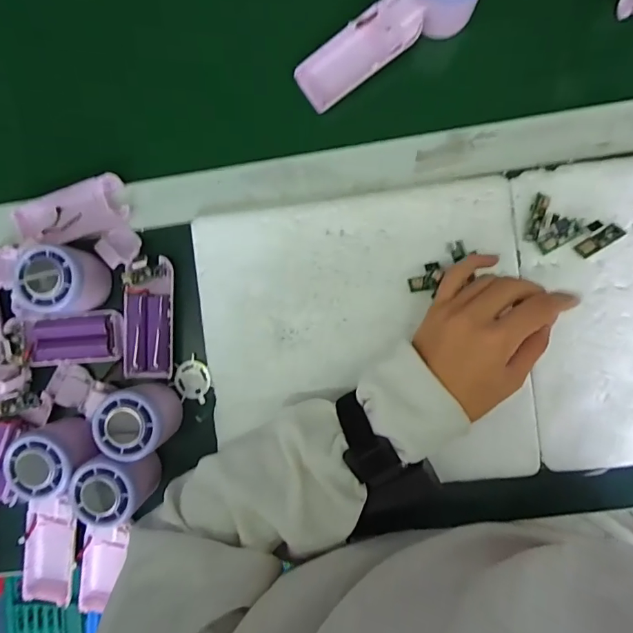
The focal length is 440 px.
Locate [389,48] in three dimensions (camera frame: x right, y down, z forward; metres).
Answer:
(0.060, -0.222, 0.367)

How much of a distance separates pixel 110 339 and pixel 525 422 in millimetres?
362

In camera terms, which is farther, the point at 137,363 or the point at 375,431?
the point at 137,363

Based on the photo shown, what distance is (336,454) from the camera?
313 mm

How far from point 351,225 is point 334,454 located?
0.615 feet

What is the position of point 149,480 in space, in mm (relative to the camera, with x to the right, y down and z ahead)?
(-139, 137, 369)

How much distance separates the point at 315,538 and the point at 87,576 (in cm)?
22.1

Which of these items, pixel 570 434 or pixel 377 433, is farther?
pixel 570 434

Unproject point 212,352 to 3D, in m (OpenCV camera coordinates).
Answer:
(-0.092, 0.031, 0.391)

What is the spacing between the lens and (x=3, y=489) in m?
0.389

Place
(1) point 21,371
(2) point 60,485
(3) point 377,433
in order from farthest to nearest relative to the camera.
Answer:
(1) point 21,371 > (2) point 60,485 > (3) point 377,433

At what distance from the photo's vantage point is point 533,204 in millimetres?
360

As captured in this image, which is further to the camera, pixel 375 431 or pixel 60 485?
pixel 60 485

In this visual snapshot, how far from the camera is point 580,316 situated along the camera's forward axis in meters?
0.365

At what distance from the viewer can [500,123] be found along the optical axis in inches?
14.97

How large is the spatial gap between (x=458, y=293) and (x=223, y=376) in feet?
0.688

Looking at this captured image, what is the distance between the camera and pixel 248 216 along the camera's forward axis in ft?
1.257

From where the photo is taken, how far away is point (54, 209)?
397mm

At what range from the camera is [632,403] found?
1.185ft

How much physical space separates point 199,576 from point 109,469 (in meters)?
0.119

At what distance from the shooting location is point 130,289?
0.384 meters

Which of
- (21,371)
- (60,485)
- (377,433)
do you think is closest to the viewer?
(377,433)

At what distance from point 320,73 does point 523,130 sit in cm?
17.9
